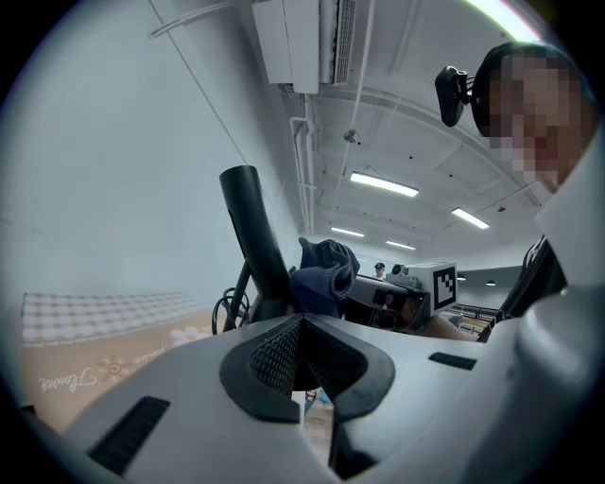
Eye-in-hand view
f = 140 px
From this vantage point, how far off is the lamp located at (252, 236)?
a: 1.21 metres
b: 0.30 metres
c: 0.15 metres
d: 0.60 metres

c

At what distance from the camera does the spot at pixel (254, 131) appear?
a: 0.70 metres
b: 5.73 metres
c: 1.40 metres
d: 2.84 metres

c

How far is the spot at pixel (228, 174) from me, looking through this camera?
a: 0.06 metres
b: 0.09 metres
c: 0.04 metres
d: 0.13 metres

d

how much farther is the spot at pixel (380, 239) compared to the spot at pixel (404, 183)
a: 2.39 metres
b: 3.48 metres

a

